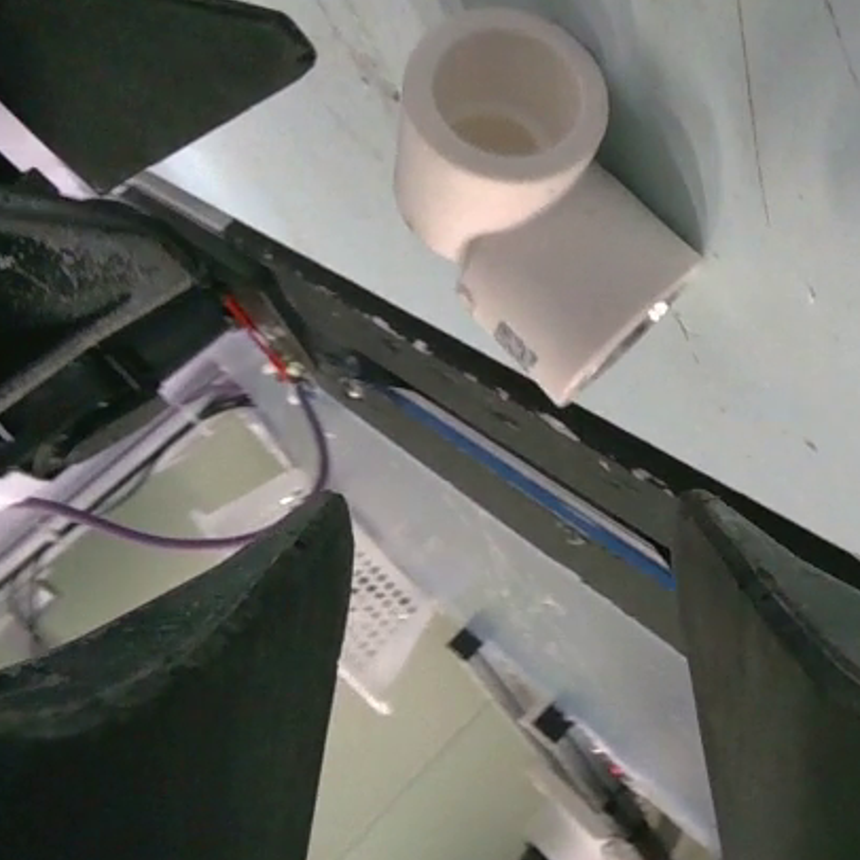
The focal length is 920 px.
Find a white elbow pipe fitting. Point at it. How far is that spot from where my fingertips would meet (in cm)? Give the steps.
Where the fingertips would meet: at (509, 499), depth ≈ 14.9 cm
White elbow pipe fitting: at (577, 270), depth ≈ 15.7 cm
Ahead = object depth - fingertip depth = 15.7 - 14.9 = 0.8 cm
Right of the fingertips ≈ 1.2 cm
Down from the fingertips ≈ -3.8 cm
Total distance = √(ahead² + right² + down²) = √(0.8² + 1.2² + (-3.8)²) = 4.1 cm
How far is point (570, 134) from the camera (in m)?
0.15
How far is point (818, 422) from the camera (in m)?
0.18
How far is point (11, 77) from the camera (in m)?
0.21
